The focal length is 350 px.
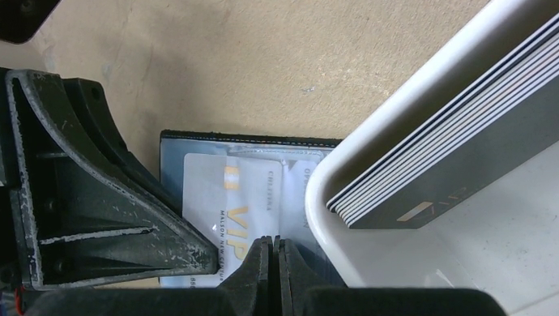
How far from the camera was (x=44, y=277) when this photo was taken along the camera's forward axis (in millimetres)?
159

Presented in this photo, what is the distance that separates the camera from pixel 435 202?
0.111 metres

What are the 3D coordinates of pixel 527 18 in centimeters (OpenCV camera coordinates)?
(5.2, -2.9, 7.4)

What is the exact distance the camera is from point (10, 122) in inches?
6.02

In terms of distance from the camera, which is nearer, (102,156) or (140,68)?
(102,156)

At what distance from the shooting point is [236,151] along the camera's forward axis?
174 mm

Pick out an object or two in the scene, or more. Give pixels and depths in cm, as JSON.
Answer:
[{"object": "white tray", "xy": [384, 125], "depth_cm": 8.7}]

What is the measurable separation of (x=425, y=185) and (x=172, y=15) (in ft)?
0.653

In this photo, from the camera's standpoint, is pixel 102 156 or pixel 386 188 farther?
pixel 102 156

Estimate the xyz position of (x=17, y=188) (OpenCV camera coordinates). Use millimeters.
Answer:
(-117, 14, 155)

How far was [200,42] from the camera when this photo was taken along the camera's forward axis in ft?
0.699

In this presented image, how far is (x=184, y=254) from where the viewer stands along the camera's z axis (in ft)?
0.560

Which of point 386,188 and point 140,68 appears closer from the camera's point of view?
point 386,188

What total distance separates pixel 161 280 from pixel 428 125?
186mm

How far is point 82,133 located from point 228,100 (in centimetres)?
7.6

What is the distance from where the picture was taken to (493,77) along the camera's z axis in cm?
7.5

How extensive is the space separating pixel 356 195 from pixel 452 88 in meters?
0.034

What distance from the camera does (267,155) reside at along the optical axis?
16.0cm
